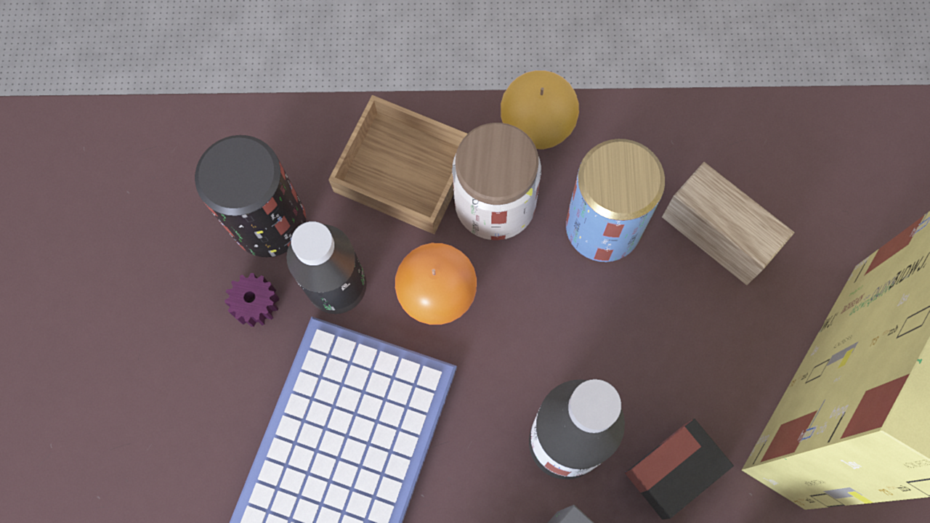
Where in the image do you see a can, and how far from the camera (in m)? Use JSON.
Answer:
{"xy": [614, 199], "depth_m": 0.737}

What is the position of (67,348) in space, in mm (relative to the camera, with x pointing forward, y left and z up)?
(838, 339, -74)

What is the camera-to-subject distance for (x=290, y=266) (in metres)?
0.76

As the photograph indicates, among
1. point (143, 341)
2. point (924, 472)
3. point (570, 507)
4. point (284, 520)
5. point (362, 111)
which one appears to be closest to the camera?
point (924, 472)

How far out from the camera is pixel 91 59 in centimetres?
193.5

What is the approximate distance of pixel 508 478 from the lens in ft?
2.63

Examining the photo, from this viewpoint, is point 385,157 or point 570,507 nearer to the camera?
point 570,507

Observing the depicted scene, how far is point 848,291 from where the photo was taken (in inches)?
31.83

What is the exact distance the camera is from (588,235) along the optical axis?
2.609 ft

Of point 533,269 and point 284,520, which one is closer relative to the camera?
point 284,520

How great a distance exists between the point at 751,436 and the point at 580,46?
125.1 centimetres

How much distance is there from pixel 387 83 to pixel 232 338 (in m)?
1.15

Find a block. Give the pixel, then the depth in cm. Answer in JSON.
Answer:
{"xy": [726, 224], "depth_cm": 79.7}

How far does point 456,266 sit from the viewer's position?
79.1 centimetres

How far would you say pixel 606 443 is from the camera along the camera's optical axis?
2.127 ft

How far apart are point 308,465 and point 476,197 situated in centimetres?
25.5

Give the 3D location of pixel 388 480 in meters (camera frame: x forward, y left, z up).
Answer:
(0.786, 0.061, -0.176)

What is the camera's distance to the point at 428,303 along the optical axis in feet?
2.58

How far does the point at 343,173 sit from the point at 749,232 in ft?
1.15
